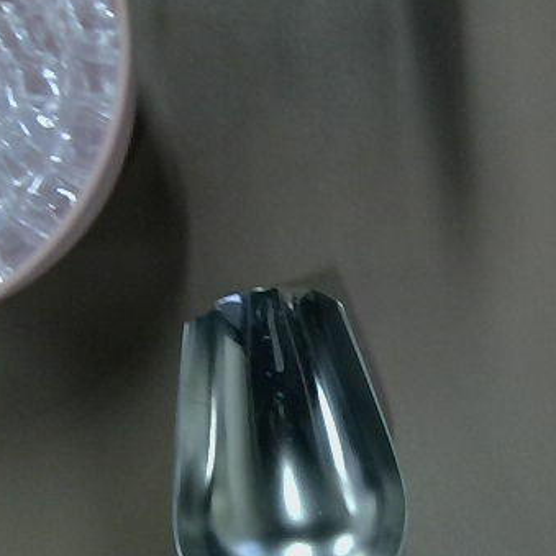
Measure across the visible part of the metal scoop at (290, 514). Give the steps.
Real span ≈ 9.7 cm
Edges: (174, 514), (404, 514)
Span in the image = 404 - 174 = 230 px
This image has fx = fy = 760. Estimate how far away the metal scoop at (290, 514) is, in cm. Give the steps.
Distance = focal length * real span / span in the image = 760 * 9.7 / 230 = 32.1 cm
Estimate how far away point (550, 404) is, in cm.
35.3
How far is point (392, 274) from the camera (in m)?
0.351
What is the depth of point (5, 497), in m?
0.355
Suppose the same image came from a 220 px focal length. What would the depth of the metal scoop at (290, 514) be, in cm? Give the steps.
Distance = focal length * real span / span in the image = 220 * 9.7 / 230 = 9.3 cm
